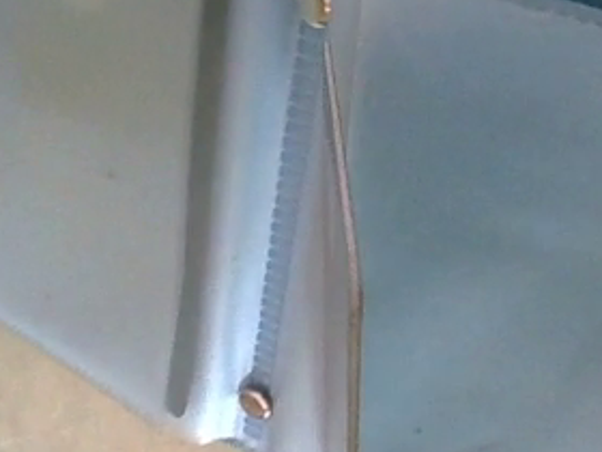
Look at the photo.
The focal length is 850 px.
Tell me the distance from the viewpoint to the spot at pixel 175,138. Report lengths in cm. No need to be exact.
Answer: 14
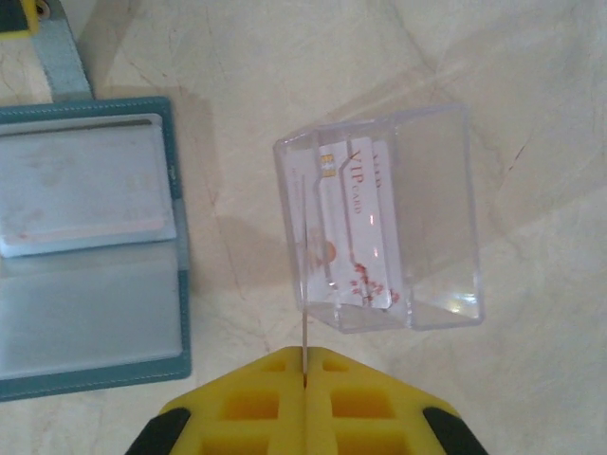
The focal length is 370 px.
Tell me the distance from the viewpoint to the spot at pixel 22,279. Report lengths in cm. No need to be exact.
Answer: 20
